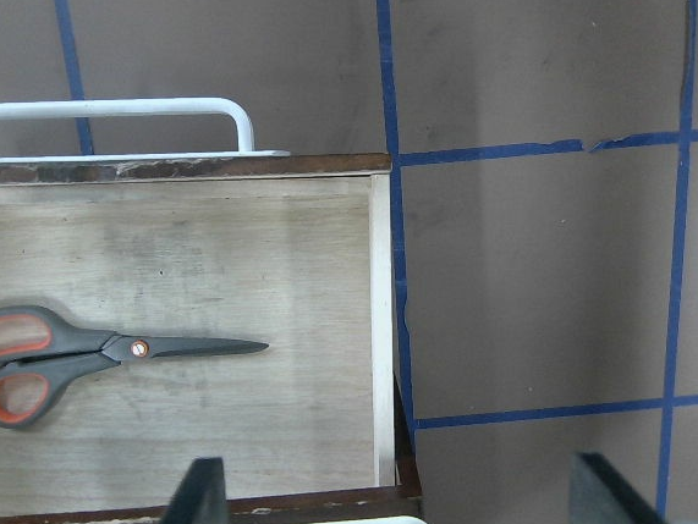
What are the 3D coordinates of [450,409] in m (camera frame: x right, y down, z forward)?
(0.093, 0.135, 0.518)

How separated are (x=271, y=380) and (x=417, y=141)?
22.4 centimetres

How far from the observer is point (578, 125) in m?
0.457

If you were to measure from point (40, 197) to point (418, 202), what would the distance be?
27.9 centimetres

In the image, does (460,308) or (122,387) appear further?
(460,308)

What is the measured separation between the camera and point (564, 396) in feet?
1.690

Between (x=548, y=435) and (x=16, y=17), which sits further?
(x=548, y=435)

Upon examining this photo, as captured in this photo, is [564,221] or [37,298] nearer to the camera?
[37,298]

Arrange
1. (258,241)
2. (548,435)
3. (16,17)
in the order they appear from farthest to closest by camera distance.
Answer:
(548,435), (16,17), (258,241)

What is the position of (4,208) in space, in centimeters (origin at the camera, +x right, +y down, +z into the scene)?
(-21.5, -3.4, 35.3)

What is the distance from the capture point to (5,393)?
368 mm

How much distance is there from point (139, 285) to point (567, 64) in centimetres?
36.2

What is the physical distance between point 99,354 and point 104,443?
0.222 feet

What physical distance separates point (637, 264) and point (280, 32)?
35.6 cm

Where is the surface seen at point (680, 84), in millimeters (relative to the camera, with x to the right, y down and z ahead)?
(267, -143, 450)

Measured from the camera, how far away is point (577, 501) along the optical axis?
141 millimetres

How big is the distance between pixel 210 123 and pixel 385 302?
8.82 inches

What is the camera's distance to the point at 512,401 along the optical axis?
0.516m

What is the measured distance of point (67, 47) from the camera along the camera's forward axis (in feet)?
1.441

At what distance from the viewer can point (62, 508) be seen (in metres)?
0.391

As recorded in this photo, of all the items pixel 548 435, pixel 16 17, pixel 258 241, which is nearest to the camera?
pixel 258 241

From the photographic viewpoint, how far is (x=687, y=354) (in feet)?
1.661

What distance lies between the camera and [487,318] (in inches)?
19.55
